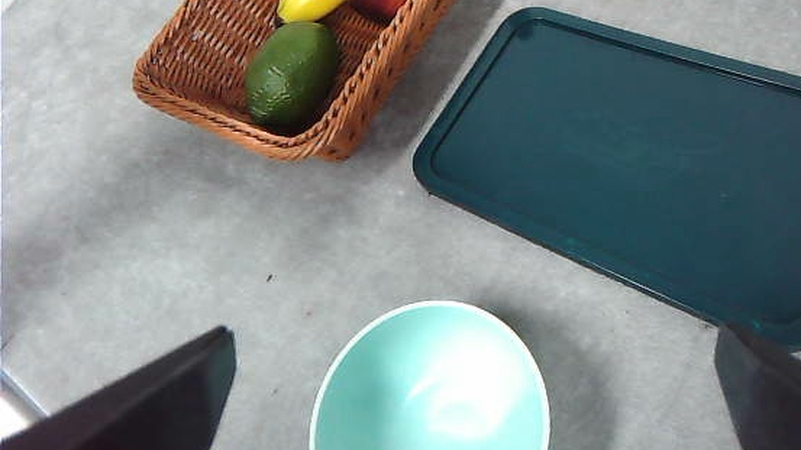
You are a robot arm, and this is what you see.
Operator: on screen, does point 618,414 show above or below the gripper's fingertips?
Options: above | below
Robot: below
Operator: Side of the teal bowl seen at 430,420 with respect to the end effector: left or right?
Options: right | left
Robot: left
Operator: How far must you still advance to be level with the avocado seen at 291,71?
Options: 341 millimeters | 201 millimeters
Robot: 341 millimeters
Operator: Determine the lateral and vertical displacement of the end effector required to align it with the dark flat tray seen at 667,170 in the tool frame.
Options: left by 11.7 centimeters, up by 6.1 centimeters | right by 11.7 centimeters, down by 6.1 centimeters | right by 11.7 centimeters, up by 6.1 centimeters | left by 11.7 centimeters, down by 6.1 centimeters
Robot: right by 11.7 centimeters, down by 6.1 centimeters
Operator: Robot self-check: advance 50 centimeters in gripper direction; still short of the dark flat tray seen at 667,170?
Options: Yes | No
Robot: No
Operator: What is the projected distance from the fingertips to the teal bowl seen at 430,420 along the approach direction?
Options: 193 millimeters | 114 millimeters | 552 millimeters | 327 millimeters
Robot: 193 millimeters
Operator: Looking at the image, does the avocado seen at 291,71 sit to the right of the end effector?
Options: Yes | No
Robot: No
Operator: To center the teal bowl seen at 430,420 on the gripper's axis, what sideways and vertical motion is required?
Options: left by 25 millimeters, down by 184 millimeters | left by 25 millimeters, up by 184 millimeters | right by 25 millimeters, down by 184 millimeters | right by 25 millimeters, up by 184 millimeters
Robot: left by 25 millimeters, down by 184 millimeters
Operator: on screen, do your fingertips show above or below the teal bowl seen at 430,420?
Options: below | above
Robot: above
